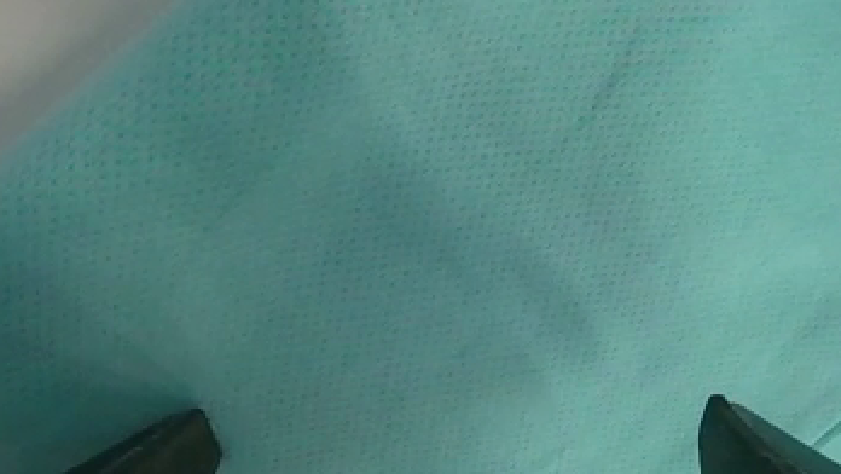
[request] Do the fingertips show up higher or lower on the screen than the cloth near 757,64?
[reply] In the photo, the fingertips appear lower than the cloth near 757,64.
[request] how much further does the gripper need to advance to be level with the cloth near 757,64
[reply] The cloth near 757,64: 2.0 inches.
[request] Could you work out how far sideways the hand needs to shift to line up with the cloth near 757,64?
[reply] 2.0 inches to the right or so.
